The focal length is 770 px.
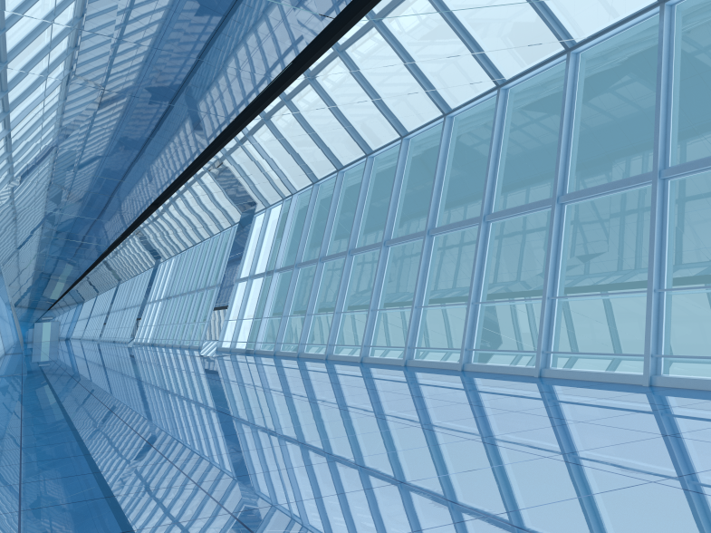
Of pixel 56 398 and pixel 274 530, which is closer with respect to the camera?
pixel 274 530

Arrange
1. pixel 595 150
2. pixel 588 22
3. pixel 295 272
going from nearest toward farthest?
pixel 588 22 → pixel 295 272 → pixel 595 150

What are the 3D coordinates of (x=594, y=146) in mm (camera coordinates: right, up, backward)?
(14594, 7076, -46271)

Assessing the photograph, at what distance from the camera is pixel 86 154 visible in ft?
45.0

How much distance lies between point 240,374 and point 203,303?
1826 centimetres

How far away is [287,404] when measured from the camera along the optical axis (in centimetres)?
960

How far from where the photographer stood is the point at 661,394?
7.83m

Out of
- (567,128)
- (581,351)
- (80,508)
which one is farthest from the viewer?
(581,351)

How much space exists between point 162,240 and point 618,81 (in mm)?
32214

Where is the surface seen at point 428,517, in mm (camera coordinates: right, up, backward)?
(361, -1153, -4173)

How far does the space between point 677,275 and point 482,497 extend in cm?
4681

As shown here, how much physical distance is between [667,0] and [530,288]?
32650mm

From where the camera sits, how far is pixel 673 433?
5788 mm

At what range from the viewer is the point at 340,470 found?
18.0ft

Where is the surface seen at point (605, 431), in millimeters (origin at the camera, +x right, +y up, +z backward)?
(1841, -1156, -6126)

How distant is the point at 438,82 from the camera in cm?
1113

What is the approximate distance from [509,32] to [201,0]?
156 inches

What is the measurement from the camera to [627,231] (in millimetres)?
46051

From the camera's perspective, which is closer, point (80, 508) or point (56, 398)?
point (80, 508)

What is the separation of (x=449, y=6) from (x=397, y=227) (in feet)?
101

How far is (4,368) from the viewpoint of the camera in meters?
21.5

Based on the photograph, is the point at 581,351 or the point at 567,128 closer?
the point at 567,128

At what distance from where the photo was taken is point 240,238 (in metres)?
25.0
